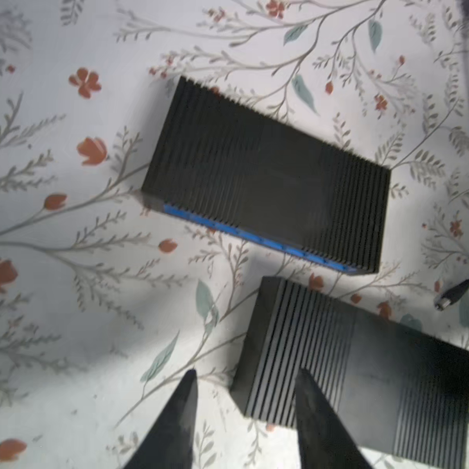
Input: How far is the loose barrel plug near (451, 298) from me, looking through this camera?
[a] 40.3 centimetres [b] 169.6 centimetres [c] 19.6 centimetres [d] 82.7 centimetres
Output: [c]
Input: Checking alignment with the loose barrel plug near (451, 298): does the arm go left or right?
[a] right [b] left
Output: [a]
